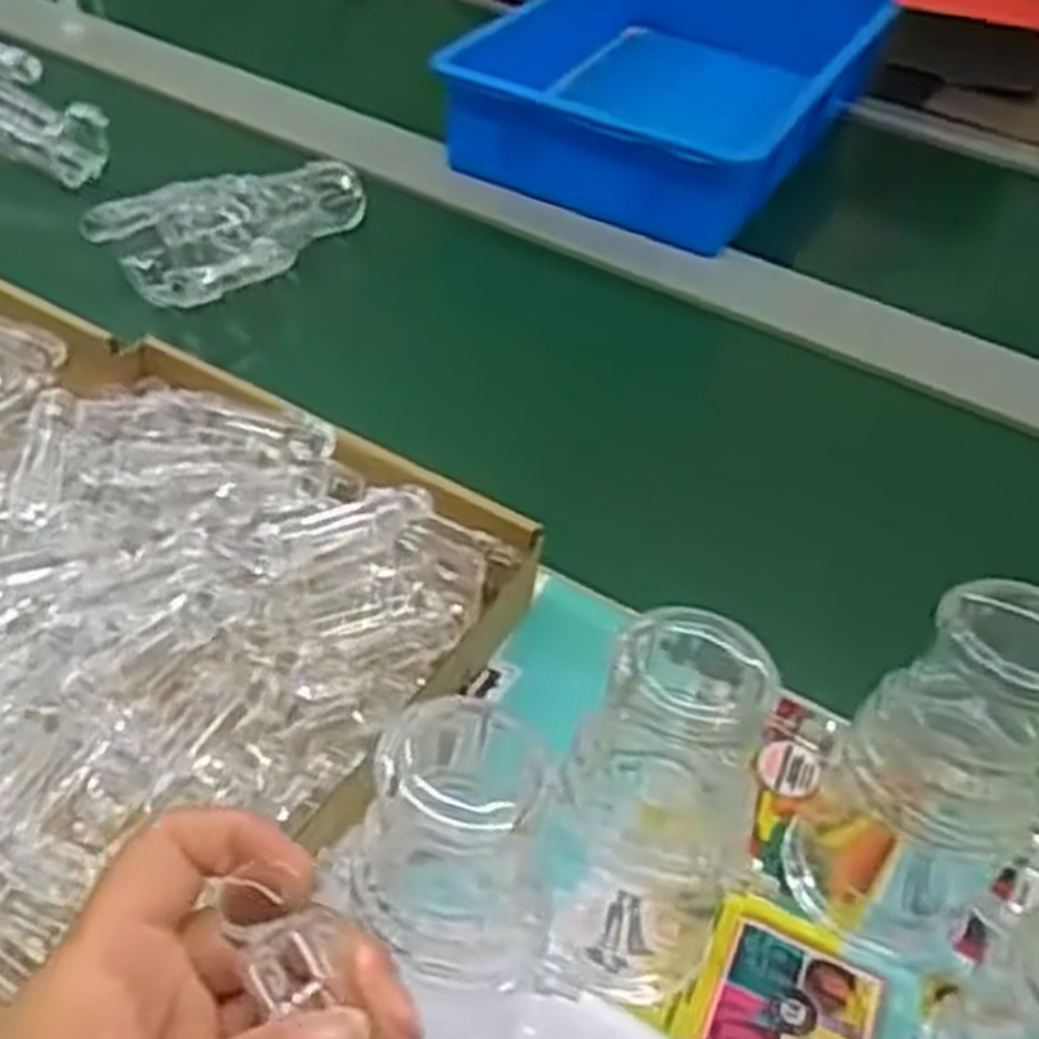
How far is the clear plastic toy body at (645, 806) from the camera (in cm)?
43.1
